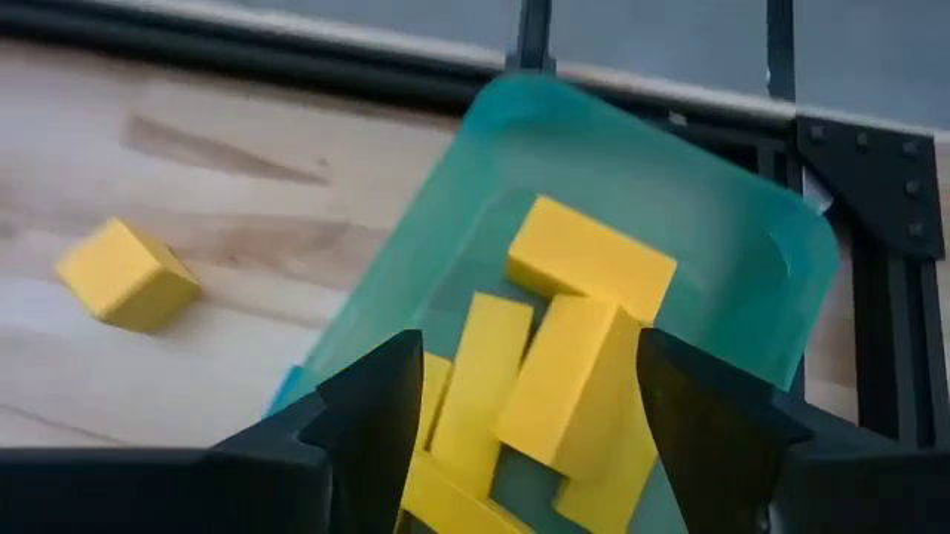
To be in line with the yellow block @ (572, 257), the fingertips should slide 23 millimeters right.
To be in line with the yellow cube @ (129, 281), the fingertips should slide 144 millimeters left.
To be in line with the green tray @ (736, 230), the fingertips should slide 90 millimeters right.
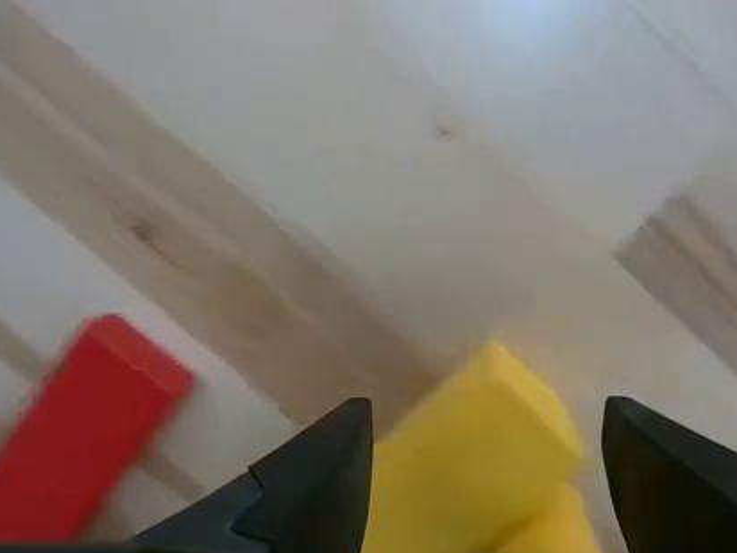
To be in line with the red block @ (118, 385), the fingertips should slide 90 millimeters left.
